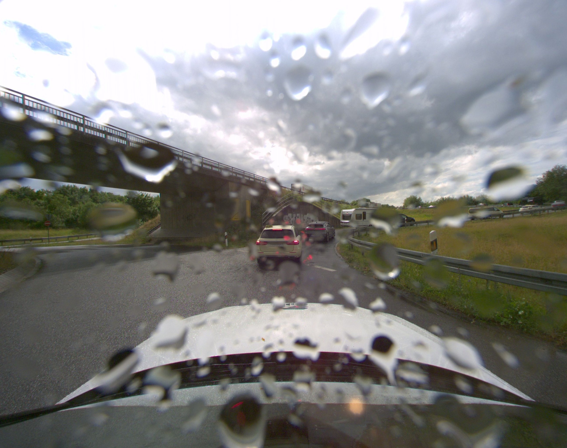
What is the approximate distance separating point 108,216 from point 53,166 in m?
55.9

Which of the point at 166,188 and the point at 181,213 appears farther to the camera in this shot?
the point at 181,213

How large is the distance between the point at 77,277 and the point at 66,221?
206 feet

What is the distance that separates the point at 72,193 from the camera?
215 ft

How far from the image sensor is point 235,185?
79.6 ft

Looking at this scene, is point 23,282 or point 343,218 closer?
point 23,282

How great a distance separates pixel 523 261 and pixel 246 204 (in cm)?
1634

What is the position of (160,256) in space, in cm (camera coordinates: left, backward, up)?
(656, -1095, -170)

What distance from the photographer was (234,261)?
28.3ft

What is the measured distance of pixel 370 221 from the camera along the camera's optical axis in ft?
86.1

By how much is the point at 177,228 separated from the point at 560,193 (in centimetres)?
9606

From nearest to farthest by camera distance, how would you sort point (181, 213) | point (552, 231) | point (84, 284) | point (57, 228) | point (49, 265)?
point (84, 284) < point (49, 265) < point (552, 231) < point (181, 213) < point (57, 228)

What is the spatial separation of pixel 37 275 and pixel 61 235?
47852mm

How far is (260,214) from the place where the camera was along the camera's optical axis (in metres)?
22.8

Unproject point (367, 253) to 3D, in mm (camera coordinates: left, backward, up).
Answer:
(-3709, -9787, -1420)

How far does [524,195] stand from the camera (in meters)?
68.7

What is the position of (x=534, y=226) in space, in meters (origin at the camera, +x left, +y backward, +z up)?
(-22.45, -19.27, -0.35)

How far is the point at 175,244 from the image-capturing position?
766 inches

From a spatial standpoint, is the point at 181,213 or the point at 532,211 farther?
the point at 532,211

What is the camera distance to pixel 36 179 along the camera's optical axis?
16.5 metres

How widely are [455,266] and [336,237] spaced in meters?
13.6

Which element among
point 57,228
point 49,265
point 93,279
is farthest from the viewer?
point 57,228

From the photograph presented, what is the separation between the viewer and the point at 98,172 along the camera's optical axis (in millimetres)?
14324
